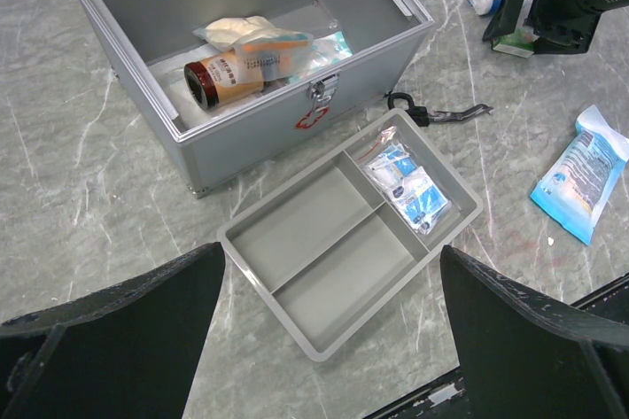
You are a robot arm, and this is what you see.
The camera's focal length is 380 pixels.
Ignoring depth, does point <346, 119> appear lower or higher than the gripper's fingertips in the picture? Higher
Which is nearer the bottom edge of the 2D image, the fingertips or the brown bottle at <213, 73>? The fingertips
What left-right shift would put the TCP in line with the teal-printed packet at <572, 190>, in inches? Right: 11.2 in
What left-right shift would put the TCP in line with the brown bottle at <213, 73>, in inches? Left: 4.6 in
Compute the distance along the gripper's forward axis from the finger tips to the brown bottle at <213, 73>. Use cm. ~22.8 cm
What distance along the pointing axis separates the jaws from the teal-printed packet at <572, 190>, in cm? ~23.6 cm
